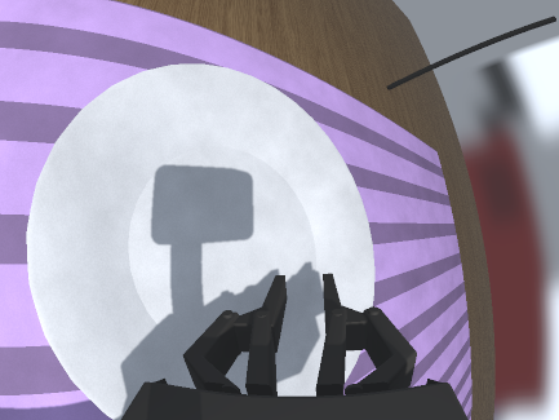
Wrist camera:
Relative to the camera, the plate at x=190, y=230 sits at a depth of 6 inches.
The depth of the point at x=390, y=251 exceeds that of the point at x=220, y=238 by 5 inches.
The point at x=346, y=157 is at a depth of 10 inches.
The direct distance between the point at x=346, y=157 and the plate at x=190, y=230 works out to 7 inches.
Looking at the point at x=384, y=65 and the point at x=142, y=100, what sits nearer the lens is the point at x=142, y=100.
